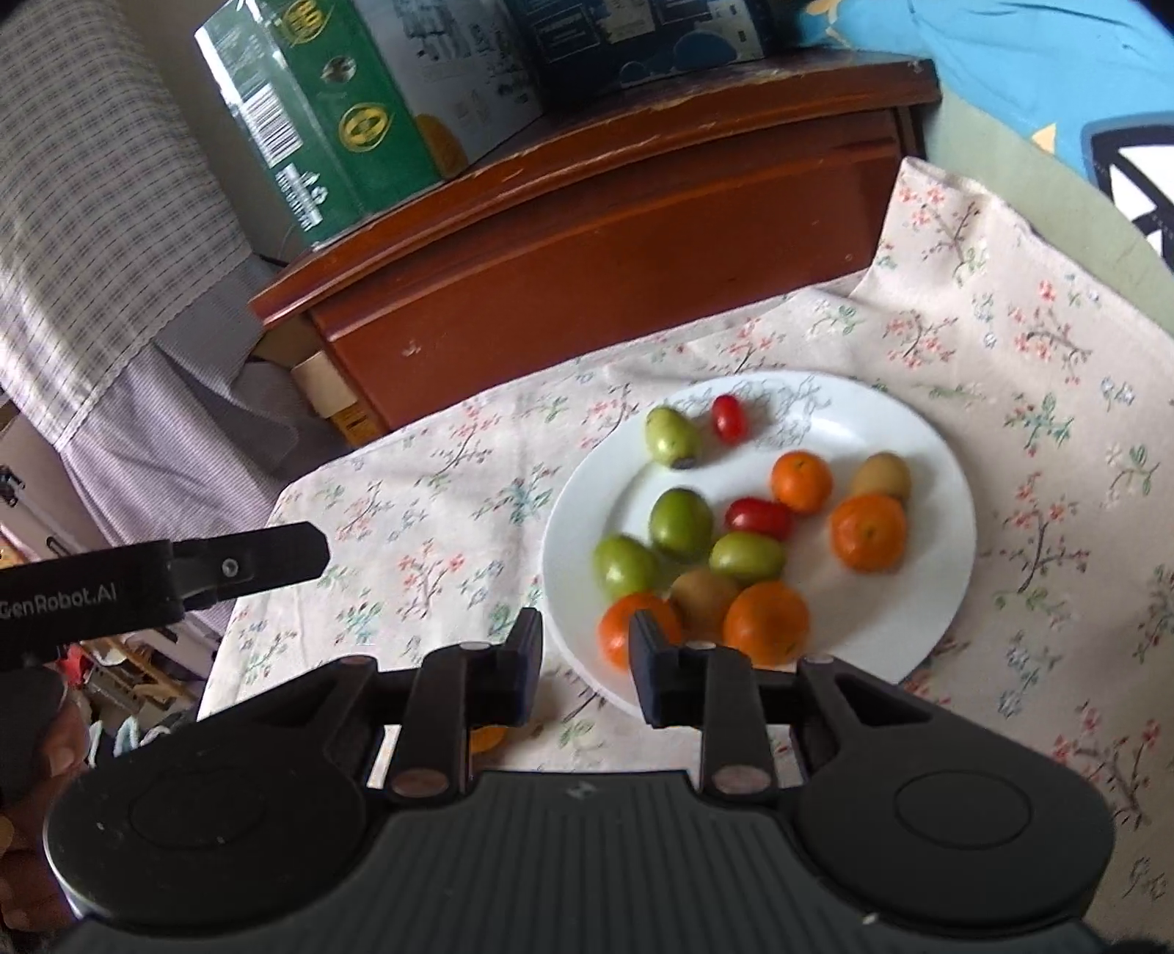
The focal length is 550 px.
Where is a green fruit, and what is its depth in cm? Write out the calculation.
Position in the image: (679, 521)
Edge pixels: (681, 488), (681, 561)
Size in pixels = 561 - 488 = 73 px
Real size ≈ 3.2 cm
Distance from the camera = focal length · real size / size in pixels = 550 · 3.2 / 73 = 24.1 cm
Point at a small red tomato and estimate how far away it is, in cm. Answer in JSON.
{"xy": [752, 514], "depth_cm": 22.7}
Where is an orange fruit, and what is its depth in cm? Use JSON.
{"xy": [870, 531], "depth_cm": 19.0}
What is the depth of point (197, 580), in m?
0.118
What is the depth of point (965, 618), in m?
0.171
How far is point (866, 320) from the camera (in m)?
0.296
